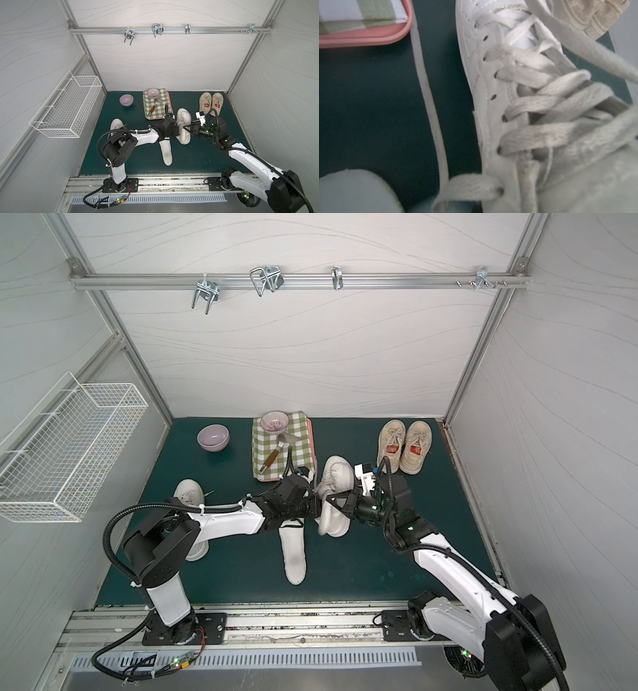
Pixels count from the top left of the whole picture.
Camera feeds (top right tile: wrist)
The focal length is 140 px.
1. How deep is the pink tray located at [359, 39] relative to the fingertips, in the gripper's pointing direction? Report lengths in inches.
Roughly 2.4 in ahead of the tips.
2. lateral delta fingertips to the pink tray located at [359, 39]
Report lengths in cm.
Maybe 10.6 cm left.
